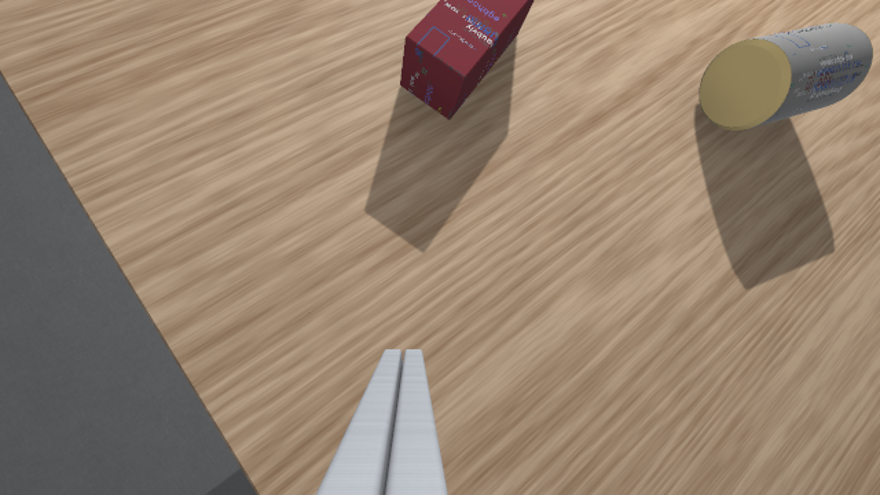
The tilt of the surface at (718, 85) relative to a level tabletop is 90°.
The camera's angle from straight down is 17°.
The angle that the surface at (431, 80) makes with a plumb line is 0°.
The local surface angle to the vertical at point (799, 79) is 59°.
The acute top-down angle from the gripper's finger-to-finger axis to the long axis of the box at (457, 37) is 57°.
